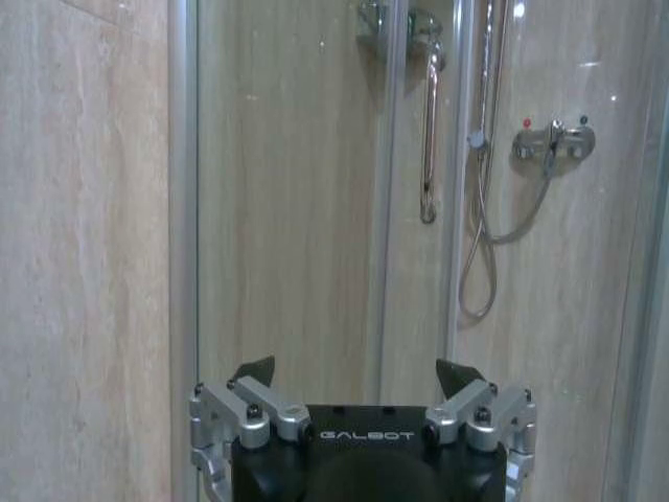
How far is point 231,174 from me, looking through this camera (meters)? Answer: 0.534
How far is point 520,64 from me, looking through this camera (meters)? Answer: 0.964
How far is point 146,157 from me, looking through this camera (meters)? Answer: 0.508
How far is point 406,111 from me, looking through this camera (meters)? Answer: 1.072
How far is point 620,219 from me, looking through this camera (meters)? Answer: 0.877
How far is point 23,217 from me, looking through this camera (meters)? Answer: 0.397
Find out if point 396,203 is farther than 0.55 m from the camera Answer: Yes.
